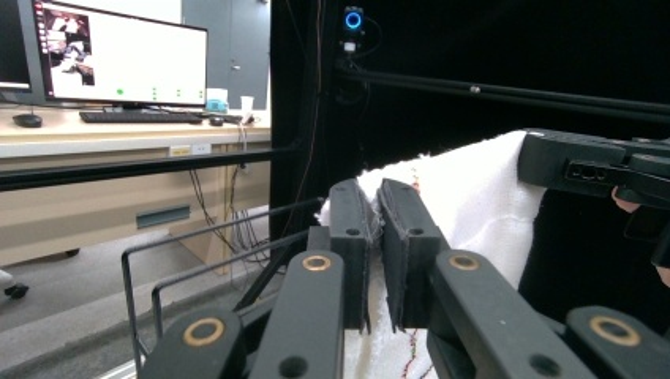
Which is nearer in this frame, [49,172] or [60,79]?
[49,172]

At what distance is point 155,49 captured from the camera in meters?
1.477

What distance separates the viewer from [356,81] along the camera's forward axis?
4.508ft

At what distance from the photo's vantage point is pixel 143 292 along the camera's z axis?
1520mm

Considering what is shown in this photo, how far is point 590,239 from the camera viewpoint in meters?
0.906

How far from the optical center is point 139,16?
4.644 feet

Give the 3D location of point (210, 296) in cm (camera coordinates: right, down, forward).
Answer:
(-56.8, 48.5, 155.9)

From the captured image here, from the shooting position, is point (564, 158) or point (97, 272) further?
point (97, 272)

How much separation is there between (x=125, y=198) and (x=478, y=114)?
129.4cm

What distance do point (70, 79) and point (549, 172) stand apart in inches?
66.52

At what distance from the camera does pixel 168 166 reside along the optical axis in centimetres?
101.6

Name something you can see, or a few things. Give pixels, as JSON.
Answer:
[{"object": "pivots", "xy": [316, 262]}]

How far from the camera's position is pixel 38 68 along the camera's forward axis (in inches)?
50.07

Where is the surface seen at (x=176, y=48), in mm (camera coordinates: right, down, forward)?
(-713, -634, 1524)

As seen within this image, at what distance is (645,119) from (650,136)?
0.217 ft

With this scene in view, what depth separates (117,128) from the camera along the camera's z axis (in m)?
1.244

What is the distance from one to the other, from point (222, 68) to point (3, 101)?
3507mm
